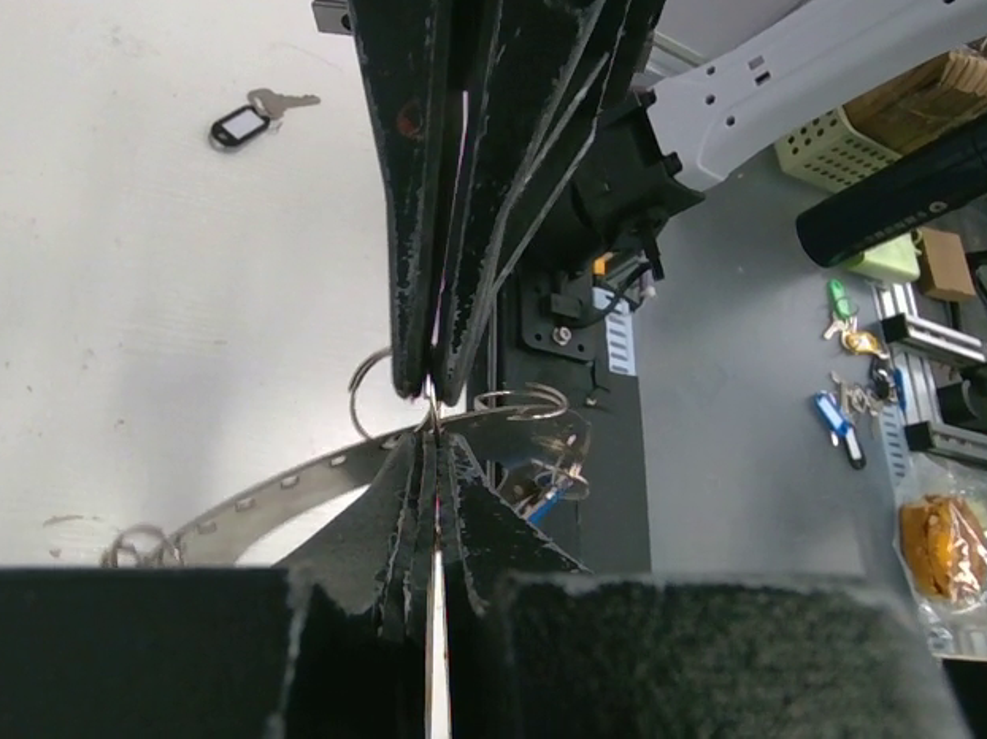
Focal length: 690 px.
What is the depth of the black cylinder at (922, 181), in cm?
66.0
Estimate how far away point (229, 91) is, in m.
0.471
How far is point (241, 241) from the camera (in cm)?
44.0
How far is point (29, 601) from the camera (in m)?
0.032
